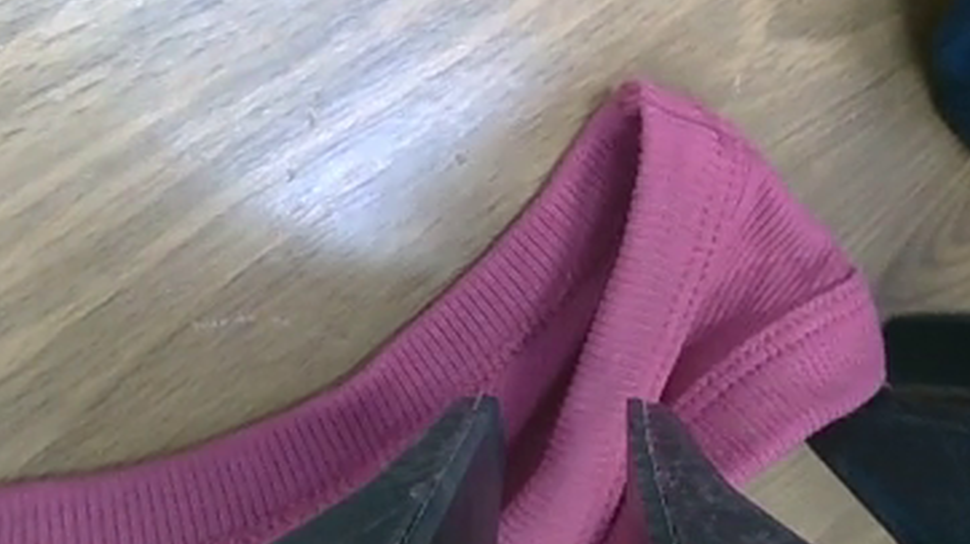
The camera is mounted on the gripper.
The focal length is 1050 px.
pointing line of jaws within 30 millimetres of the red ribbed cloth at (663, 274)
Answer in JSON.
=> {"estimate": true}
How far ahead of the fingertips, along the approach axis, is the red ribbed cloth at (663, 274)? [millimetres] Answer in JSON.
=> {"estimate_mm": 30}
